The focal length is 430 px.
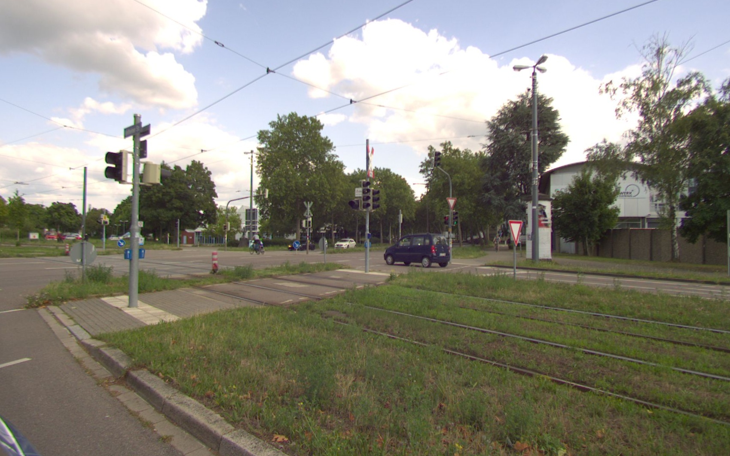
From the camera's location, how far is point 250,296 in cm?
1016

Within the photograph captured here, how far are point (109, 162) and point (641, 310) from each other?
10665mm

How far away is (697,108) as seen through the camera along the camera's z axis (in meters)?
24.3

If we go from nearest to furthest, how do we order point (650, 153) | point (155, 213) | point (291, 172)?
point (650, 153), point (291, 172), point (155, 213)

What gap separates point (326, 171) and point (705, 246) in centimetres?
4155

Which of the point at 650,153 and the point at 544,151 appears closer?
the point at 650,153

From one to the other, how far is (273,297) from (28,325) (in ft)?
15.4

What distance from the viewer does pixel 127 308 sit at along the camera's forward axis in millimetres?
7944

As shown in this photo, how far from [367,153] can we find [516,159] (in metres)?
35.9

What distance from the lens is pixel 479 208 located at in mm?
62127

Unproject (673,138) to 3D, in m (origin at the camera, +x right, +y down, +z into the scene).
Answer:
(17.92, -5.05, 25.55)

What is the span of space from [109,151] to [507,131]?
4651 cm

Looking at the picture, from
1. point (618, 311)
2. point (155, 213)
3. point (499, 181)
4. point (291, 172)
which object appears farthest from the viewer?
point (155, 213)

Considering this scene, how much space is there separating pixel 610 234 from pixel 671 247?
19.5ft

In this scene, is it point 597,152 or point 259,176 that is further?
point 259,176

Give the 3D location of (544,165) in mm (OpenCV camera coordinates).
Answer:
(19444, -6671, 47157)

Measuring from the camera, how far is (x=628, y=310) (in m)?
8.55

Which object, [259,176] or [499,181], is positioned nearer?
[499,181]

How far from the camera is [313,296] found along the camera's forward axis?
408 inches

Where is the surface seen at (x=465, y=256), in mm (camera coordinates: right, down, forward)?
(8057, 2216, 34750)

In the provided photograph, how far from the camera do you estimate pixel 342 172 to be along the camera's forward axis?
211 ft

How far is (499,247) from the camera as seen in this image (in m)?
45.6

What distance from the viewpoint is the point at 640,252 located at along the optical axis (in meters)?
32.7
